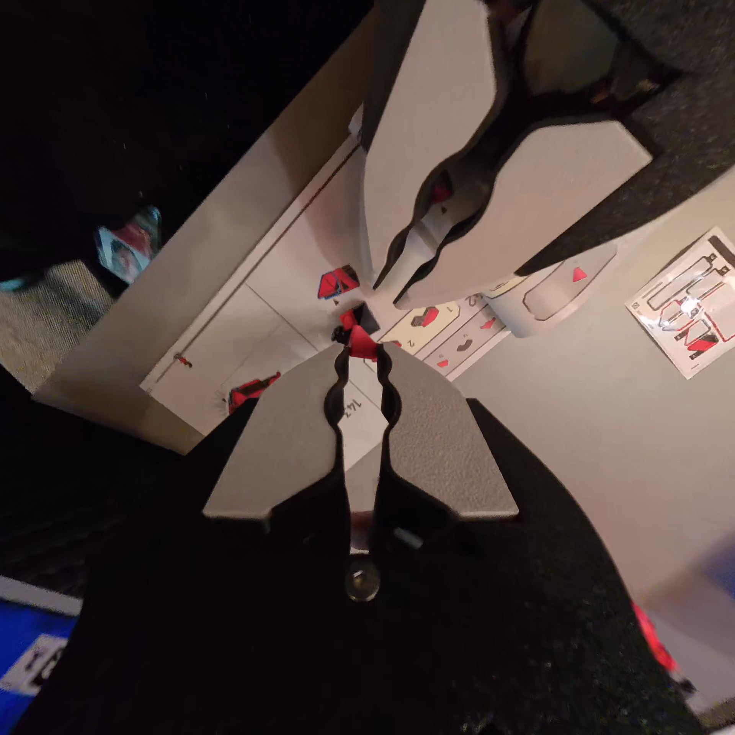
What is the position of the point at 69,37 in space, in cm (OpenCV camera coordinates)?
(-13.0, -14.3, 13.4)

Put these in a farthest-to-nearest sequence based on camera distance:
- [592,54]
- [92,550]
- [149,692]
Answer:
[92,550]
[592,54]
[149,692]

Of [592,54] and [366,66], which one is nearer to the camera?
[592,54]

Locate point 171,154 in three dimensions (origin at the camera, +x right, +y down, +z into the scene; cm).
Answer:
(-11.2, -12.2, 17.6)

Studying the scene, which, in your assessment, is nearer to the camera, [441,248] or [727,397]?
[441,248]

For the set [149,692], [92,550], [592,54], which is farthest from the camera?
[92,550]

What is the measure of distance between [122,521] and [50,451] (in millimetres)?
56

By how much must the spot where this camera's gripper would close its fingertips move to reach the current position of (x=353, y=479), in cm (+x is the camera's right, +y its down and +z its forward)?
(-0.8, 8.2, 5.9)

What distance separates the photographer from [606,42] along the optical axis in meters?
0.07

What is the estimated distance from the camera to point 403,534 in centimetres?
15.9

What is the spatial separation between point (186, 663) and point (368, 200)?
0.402 ft

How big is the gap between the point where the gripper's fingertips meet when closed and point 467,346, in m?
0.07

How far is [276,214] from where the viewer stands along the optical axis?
0.503 feet

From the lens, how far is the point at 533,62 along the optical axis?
8.3cm

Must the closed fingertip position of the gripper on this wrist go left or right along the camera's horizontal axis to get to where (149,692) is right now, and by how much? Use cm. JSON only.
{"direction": "left", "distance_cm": 2.6}

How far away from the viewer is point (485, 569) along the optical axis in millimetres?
52

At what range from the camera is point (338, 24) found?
13.7 cm

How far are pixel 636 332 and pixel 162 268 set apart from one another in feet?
0.85

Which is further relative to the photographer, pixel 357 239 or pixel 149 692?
pixel 357 239

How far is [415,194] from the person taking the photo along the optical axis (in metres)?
0.10

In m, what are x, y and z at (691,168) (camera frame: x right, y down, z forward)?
(0.075, -0.046, 0.071)

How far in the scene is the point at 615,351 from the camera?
6.94 inches

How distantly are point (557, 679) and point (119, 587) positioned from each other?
2.67 inches

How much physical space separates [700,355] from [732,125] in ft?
0.54

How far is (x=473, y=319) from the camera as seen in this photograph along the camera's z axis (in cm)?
16.9

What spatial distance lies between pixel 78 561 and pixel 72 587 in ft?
0.08

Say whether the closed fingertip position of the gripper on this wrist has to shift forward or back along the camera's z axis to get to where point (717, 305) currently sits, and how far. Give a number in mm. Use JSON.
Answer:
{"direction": "forward", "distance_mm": 20}
